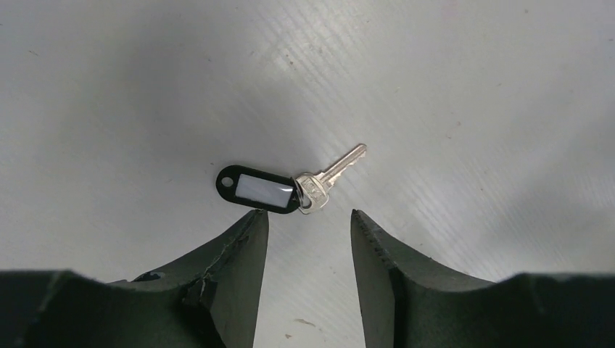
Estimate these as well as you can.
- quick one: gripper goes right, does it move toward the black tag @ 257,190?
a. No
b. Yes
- a. No
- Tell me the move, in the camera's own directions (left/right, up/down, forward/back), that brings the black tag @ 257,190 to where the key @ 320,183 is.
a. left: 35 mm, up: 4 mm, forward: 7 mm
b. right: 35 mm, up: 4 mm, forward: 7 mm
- b. right: 35 mm, up: 4 mm, forward: 7 mm
